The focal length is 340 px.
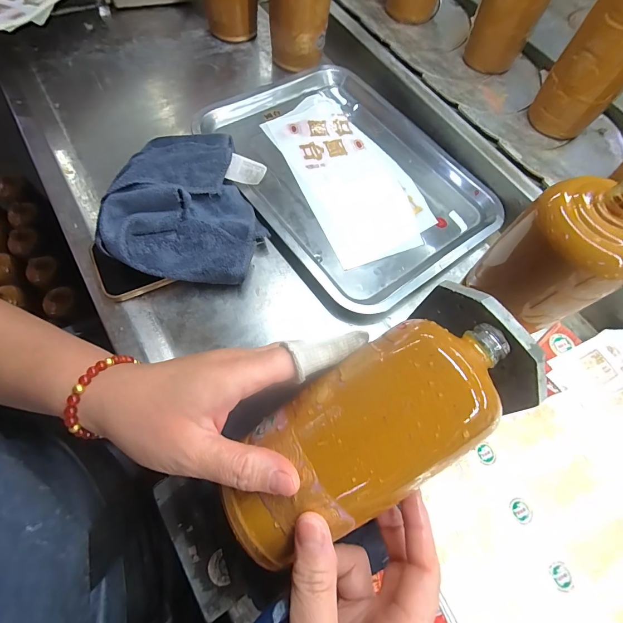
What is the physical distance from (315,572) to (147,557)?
21.2cm

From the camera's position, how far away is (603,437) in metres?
0.314

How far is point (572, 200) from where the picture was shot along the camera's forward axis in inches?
9.08

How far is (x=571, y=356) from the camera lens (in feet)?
1.156

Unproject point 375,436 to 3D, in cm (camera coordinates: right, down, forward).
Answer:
(3.3, 6.5, 17.6)

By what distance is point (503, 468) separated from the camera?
0.294 metres

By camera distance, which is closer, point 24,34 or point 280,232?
point 280,232

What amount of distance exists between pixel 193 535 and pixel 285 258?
0.850 feet

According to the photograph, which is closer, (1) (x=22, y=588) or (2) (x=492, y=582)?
(1) (x=22, y=588)

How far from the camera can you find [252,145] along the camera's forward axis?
44.5 cm

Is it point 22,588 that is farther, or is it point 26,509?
point 26,509

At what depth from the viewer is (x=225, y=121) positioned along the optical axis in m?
0.445

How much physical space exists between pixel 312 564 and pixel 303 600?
1.4cm

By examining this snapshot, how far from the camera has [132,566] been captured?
282 millimetres

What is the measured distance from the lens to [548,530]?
27.5 centimetres

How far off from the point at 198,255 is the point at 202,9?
539 mm

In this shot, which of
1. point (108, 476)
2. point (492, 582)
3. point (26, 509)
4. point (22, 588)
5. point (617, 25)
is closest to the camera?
point (22, 588)

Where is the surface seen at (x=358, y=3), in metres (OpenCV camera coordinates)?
(0.080, -0.522, 0.571)

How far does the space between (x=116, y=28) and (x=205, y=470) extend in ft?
2.326

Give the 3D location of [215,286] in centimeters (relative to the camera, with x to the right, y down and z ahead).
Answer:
(-10.1, -2.6, 35.2)

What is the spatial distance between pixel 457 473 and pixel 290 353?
20.0 cm

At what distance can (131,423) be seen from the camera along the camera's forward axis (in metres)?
0.180

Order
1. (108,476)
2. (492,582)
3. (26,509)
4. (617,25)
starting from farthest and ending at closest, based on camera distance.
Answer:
(617,25)
(108,476)
(492,582)
(26,509)
